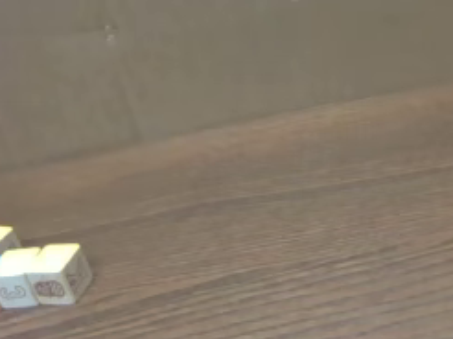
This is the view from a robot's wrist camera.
Is the pale block @ x=58, y=273 more than 10 cm wide, edge to edge? Yes or no?
=> No.
Along the viewing direction, how far away is the pale block @ x=58, y=273?
=> 40.9 cm.
